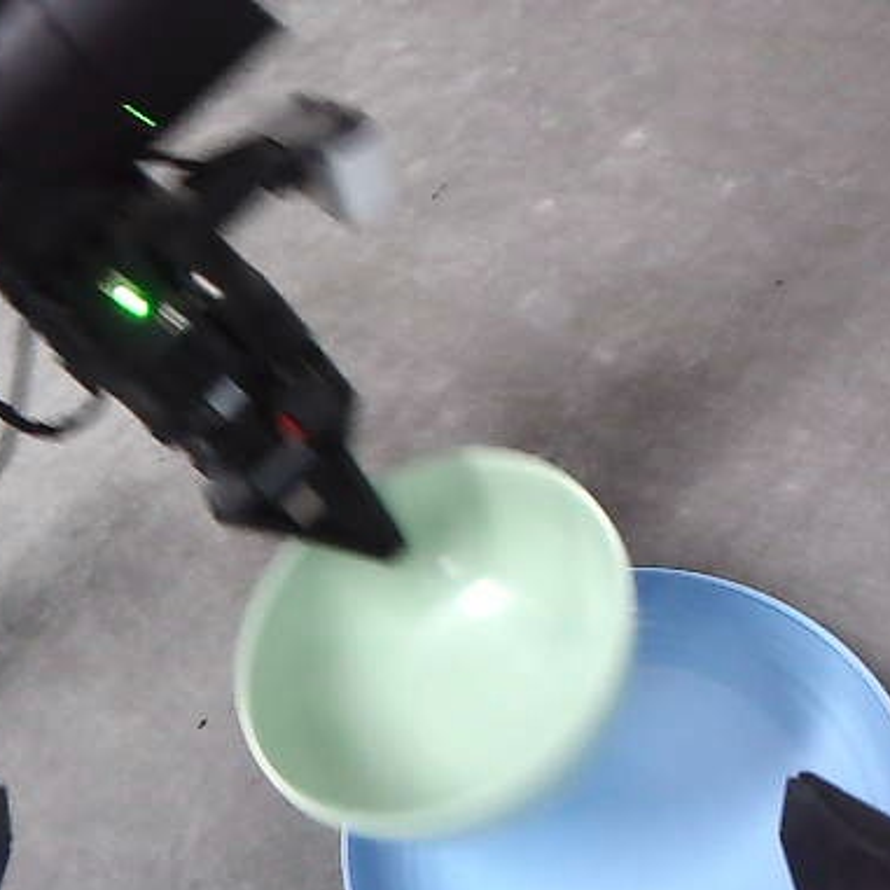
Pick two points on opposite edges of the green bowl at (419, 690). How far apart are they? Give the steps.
Actual span ≈ 13.7 cm
Edge pixels: (263, 770), (615, 532)
Span in pixels = sqrt((615 - 263)^2 + (770 - 532)^2) = 425 px
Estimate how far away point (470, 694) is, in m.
0.373
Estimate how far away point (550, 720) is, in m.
0.349
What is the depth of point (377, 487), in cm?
37.5
